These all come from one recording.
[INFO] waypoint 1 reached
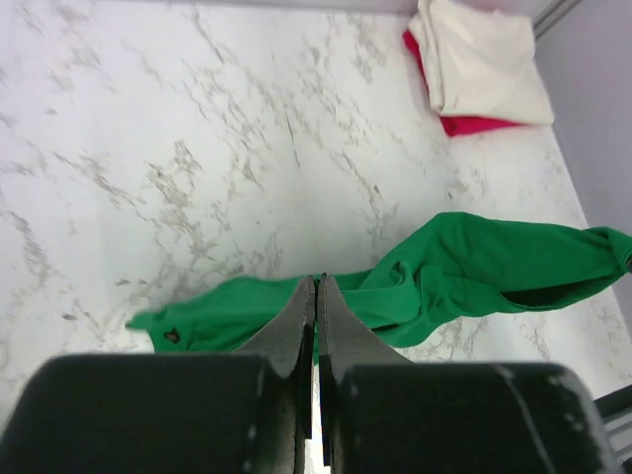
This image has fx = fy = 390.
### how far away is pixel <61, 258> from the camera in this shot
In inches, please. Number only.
16.8

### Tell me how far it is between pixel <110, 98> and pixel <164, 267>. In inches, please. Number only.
9.1

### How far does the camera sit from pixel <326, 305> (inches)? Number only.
4.4

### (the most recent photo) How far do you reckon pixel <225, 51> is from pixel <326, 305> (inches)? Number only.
21.6

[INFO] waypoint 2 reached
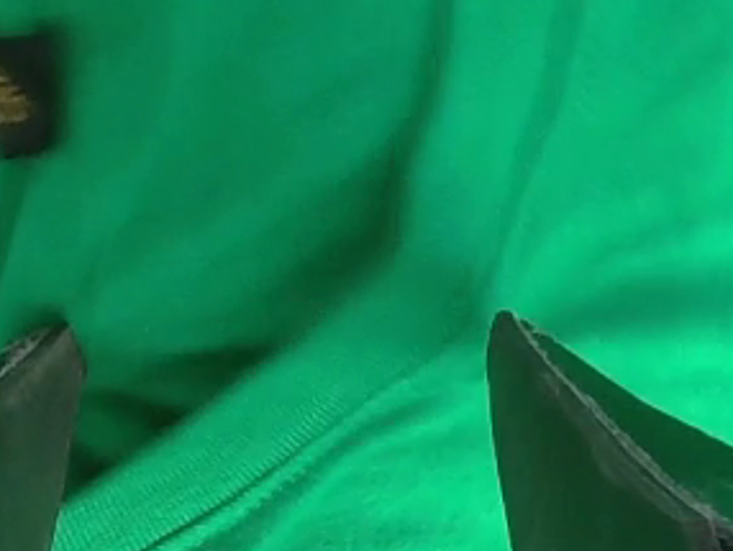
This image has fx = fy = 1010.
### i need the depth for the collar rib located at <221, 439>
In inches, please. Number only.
6.3

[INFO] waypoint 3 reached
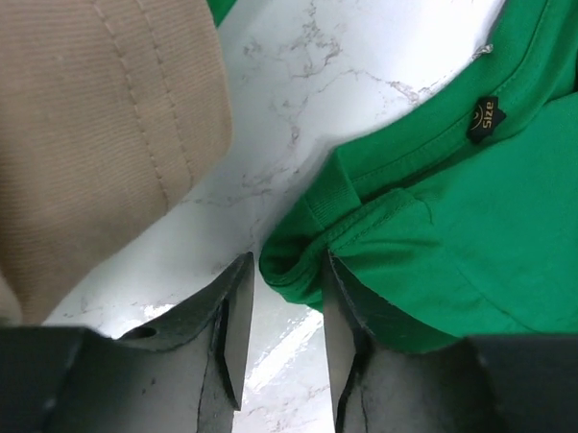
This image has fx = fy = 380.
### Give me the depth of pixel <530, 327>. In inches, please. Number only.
8.2

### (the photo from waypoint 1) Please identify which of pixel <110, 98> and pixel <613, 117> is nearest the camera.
pixel <110, 98>

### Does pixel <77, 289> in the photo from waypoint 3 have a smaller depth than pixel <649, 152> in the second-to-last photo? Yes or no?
Yes.

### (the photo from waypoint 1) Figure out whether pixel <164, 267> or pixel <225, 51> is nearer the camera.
pixel <164, 267>

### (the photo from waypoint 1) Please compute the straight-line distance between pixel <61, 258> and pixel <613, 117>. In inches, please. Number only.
35.1

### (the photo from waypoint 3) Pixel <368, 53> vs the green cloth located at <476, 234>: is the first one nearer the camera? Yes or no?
Yes.

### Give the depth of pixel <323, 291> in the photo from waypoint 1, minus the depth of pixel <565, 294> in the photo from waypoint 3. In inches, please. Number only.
-3.3

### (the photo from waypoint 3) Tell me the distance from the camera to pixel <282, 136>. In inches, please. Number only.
5.7

